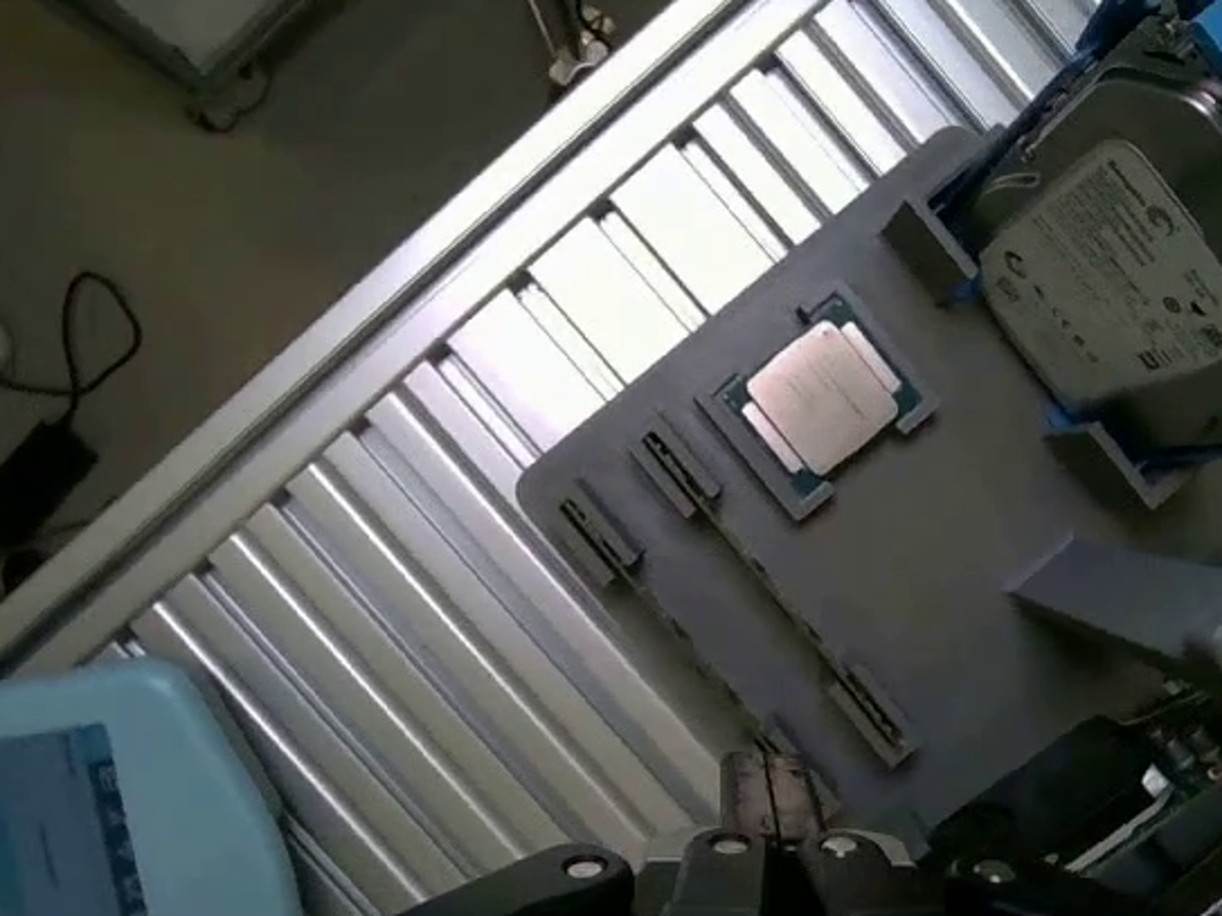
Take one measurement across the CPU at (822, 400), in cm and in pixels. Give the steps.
True span ≈ 4.3 cm
Endpoints: (782, 349), (860, 448)
Span in the image = √((860 - 782)² + (448 - 349)²) = 126 px
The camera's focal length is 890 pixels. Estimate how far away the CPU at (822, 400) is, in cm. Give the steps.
Distance = focal length × true span / span in the image = 890 × 4.3 / 126 = 30.4 cm
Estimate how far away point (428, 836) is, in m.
0.340
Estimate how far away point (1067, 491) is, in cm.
31.8
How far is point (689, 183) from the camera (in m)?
0.323
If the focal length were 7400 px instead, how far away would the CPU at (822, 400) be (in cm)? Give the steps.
Distance = focal length × true span / span in the image = 7400 × 4.3 / 126 = 252.5 cm
